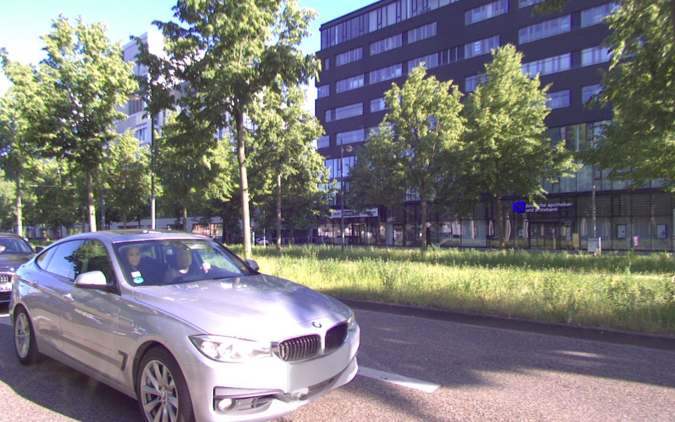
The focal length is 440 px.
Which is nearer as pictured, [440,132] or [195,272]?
[195,272]

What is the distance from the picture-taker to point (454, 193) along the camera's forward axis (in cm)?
3043

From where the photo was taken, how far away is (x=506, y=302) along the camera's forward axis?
7209 mm

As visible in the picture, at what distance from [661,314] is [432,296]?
3.17 meters

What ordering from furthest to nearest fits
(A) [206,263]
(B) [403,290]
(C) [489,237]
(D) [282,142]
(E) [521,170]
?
(C) [489,237]
(E) [521,170]
(D) [282,142]
(B) [403,290]
(A) [206,263]

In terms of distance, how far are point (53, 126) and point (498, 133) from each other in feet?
77.3

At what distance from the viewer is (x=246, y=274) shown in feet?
13.8

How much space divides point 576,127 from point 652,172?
18.6m

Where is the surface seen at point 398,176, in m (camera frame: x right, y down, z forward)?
(3.18, -1.77, 23.58)

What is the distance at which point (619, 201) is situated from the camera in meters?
38.1

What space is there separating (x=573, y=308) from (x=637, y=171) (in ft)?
76.1

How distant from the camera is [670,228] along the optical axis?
35.9 metres

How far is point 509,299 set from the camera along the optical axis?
719 cm

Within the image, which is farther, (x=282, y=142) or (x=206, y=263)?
(x=282, y=142)

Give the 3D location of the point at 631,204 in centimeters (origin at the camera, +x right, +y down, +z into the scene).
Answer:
(2416, -47, 3765)

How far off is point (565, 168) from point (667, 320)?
27541mm

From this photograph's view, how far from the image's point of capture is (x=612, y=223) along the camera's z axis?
38464mm

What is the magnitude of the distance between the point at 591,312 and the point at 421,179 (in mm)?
15332

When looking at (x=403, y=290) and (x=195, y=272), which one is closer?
(x=195, y=272)

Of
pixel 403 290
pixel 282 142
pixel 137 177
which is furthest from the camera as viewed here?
pixel 137 177

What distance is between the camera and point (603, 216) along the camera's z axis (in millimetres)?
38507

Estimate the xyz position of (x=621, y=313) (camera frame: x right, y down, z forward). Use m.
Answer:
(3.96, 1.41, 6.33)

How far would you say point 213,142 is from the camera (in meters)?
13.1
